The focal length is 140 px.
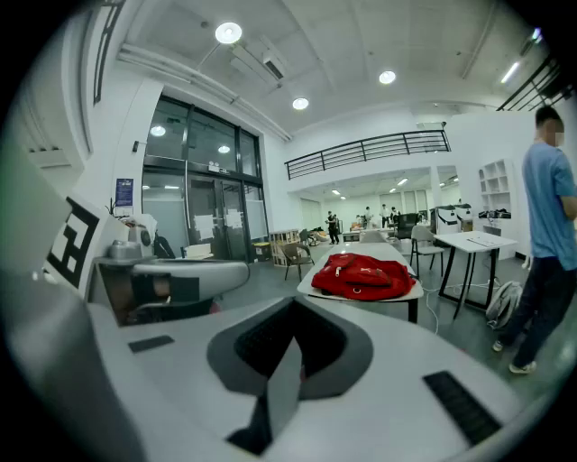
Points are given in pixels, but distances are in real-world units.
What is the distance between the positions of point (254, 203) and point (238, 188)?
2.307ft

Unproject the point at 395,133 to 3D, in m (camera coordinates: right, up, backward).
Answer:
(3.226, 3.072, -3.142)

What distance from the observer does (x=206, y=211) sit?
2.84 metres

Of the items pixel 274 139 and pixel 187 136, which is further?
pixel 274 139

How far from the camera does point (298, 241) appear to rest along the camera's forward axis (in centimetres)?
341.1

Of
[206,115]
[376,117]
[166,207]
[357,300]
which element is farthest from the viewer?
[376,117]

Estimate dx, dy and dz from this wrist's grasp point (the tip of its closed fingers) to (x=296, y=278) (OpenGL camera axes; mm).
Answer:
(70, -845, -2378)

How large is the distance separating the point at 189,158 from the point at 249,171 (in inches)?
72.68

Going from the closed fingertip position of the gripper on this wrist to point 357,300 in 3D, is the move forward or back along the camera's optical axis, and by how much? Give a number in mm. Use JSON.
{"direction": "forward", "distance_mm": 408}

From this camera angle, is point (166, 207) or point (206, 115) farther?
point (206, 115)

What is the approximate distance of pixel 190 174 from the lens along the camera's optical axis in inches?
97.94

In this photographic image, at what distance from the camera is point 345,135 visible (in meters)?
3.95

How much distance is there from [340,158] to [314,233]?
10.197ft

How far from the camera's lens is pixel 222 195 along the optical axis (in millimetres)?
3191

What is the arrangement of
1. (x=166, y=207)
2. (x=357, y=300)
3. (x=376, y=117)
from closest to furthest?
(x=357, y=300)
(x=166, y=207)
(x=376, y=117)

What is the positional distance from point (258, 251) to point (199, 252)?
2.15m

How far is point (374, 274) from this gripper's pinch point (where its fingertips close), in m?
0.60

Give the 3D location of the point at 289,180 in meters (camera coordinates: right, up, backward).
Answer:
(-0.114, 1.935, -5.131)

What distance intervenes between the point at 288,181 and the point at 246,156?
1831 millimetres

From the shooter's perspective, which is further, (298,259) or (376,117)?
(376,117)

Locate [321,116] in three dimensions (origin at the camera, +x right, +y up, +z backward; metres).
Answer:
(1.014, 4.042, -3.975)

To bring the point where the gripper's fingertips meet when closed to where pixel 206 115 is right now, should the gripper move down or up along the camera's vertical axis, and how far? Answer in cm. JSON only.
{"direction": "up", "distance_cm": 317.0}

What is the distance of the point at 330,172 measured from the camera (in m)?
4.41

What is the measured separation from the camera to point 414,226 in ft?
5.85

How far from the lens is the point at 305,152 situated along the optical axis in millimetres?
4754

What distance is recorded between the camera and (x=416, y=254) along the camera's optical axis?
1551 mm

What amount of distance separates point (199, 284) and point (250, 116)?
516.8cm
